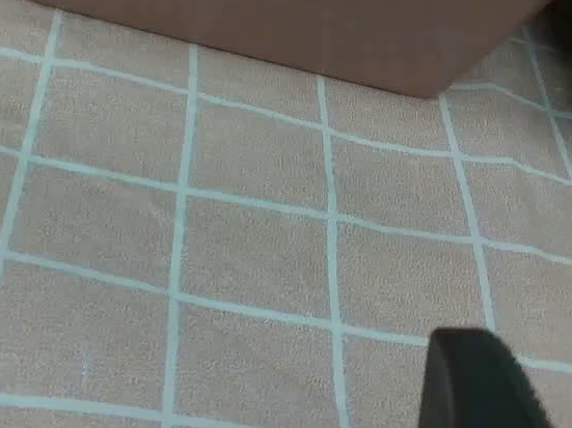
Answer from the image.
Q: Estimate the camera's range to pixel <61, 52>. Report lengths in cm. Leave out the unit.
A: 29.6
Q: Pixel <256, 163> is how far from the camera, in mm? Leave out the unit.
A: 293
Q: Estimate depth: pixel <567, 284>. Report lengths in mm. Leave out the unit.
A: 306
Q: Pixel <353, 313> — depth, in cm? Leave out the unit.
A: 26.9
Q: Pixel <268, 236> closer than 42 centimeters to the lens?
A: yes
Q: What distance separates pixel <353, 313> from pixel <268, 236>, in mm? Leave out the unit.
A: 33
